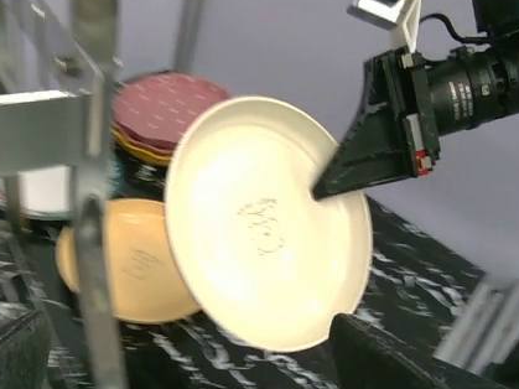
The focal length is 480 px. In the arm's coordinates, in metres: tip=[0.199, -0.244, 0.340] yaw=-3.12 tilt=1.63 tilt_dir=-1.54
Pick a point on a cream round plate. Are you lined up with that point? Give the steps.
Cream round plate: pixel (150, 291)
Where the gripper would land if it went straight down: below the image
Error right in the image ≈ 0.010 m
Error up in the image ≈ 0.287 m
Image right, in the arm's axes = (cos(yaw), sin(yaw)) = (cos(-3.12), sin(-3.12)) = (-1.000, -0.022)
Image up, in the arm's axes = (-sin(yaw), cos(yaw)) = (0.022, -1.000)
Move = error right × image right + error up × image up = 0.010 × (-1.000, -0.022) + 0.287 × (0.022, -1.000) = (-0.004, -0.287) m
Target = tip + move = (0.199, -0.244) + (-0.004, -0.287) = (0.195, -0.531) m
Distance to move = √((-0.004)² + (-0.287)²) = 0.287 m
Lined up (within 0.02 m)? 0.287 ≥ 0.02, so no
